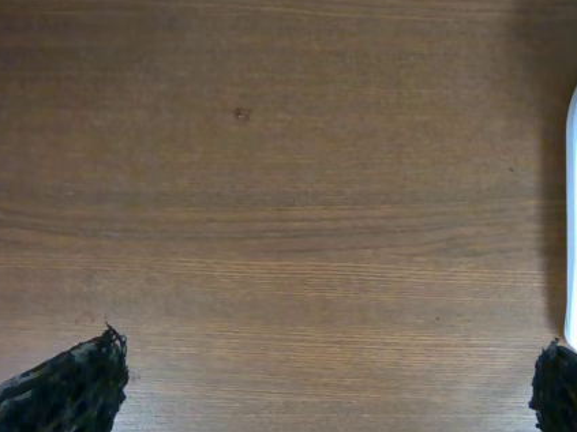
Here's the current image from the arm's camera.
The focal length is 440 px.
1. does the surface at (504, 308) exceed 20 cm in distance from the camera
yes
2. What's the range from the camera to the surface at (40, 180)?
33.8 cm
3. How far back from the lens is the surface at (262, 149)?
31.9 cm
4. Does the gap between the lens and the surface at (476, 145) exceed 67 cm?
no
